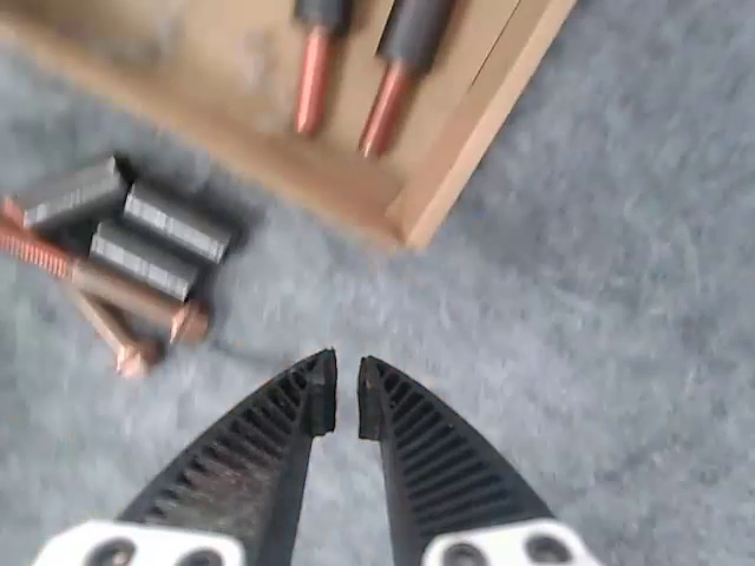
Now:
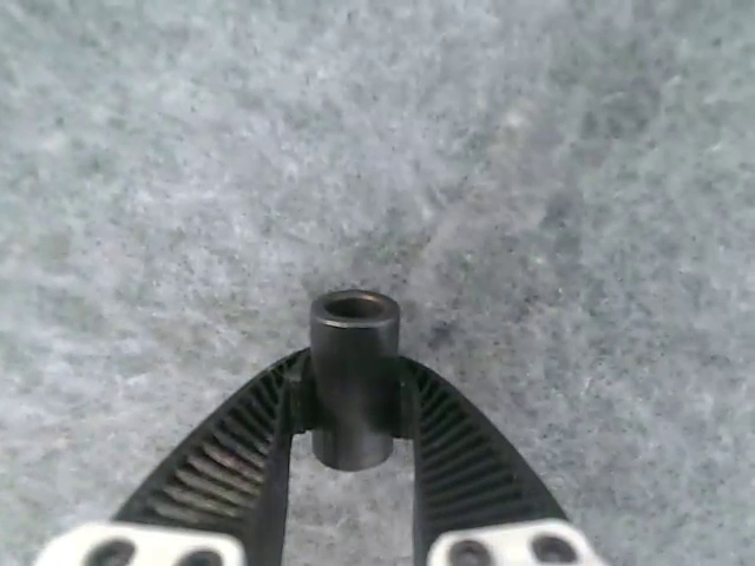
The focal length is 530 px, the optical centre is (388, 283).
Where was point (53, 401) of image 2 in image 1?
[365, 529]
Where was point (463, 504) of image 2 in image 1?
on the gripper
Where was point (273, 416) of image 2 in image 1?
on the gripper
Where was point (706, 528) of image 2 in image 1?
out of view
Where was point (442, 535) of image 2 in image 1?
on the gripper
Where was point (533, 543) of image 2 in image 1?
on the gripper
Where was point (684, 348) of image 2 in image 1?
out of view
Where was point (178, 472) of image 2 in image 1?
on the gripper
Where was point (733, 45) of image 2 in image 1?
out of view
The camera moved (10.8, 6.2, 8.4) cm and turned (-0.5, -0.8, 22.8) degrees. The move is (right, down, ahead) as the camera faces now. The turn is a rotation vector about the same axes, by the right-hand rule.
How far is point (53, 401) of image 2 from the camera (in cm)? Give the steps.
In image 1: (365, 529)
Lens distortion: small
With the camera's turn undone = (365, 529) rotated by (0.5, 0.8, -22.8) degrees = (468, 512)
Parallax in x = 468 - 53 = 415 px
Pixels from centre = 468 - 388 = 80 px
Depth = (focal length * move right - pixels from centre * move ahead) / parallax = (530 * 10.8 - 80 * 8.4) / 415 = (5724 - 672) / 415 = 5052 / 415 = 12.2 cm
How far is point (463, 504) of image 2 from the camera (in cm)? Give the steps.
In image 1: it moves with the camera, so can't triangulate
Depth by eye ≈ 8.4 cm
